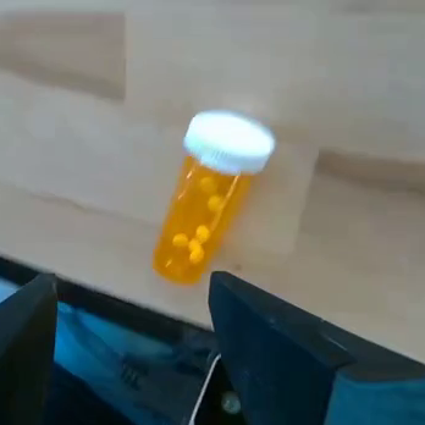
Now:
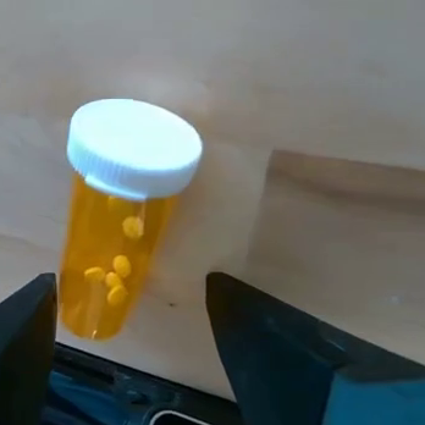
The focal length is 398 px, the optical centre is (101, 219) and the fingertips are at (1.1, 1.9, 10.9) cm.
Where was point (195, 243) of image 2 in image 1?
[259, 218]
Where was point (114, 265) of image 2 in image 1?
[197, 232]
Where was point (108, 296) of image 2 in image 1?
[189, 256]
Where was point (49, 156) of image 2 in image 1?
[159, 155]
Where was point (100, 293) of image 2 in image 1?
[185, 254]
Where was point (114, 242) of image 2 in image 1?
[199, 214]
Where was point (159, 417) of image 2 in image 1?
[220, 359]
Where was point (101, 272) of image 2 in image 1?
[185, 239]
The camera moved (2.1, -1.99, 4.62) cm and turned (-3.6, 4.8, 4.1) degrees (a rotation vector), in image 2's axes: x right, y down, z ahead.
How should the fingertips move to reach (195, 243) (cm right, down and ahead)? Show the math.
Match in image 1: (259, 218)
Lens distortion: small
With the camera's turn undone = (259, 218) rotated by (3.6, -4.8, -4.1) degrees = (221, 184)
Disparity in y = 184 - 243 = -59 px
Pixels from centre = 184 - 219 = -35 px
Depth = (focal length * move down - pixels from centre * move ahead) / disparity = (398 * (-1.99) - (-35) * 4.62) / (-59) = (-792.02 - (-161.7)) / (-59) = -630.32 / (-59) = 10.7 cm
Right of the camera = (x - centre x) * depth / focal length = (195 - 101) * 10.7 / 398 = 2.5 cm
Down from the camera = (y - centre y) * depth / focal length = (243 - 219) * 10.7 / 398 = 0.6 cm
Offset = (right, down, depth) - fingertips = (2.5, 0.6, 10.7) - (1.1, 1.9, 10.9) = (1.4, -1.3, -0.2) cm
Would the fingertips close on that exact spot? maybe
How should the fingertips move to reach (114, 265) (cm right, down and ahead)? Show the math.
Match in image 1: (197, 232)
Lens distortion: small
With the camera's turn undone = (197, 232) rotated by (3.6, -4.8, -4.1) degrees = (162, 201)
Disparity in y = 201 - 265 = -64 px
Pixels from centre = 201 - 219 = -18 px
Depth = (focal length * move down - pixels from centre * move ahead) / disparity = (398 * (-1.99) - (-18) * 4.62) / (-64) = (-792.02 - (-83.16)) / (-64) = -708.86 / (-64) = 11.1 cm
Right of the camera = (x - centre x) * depth / focal length = (114 - 101) * 11.1 / 398 = 0.4 cm
Down from the camera = (y - centre y) * depth / focal length = (265 - 219) * 11.1 / 398 = 1.3 cm
Offset = (right, down, depth) - fingertips = (0.4, 1.3, 11.1) - (1.1, 1.9, 10.9) = (-0.7, -0.6, 0.2) cm
Would the fingertips close on that exact spot? yes
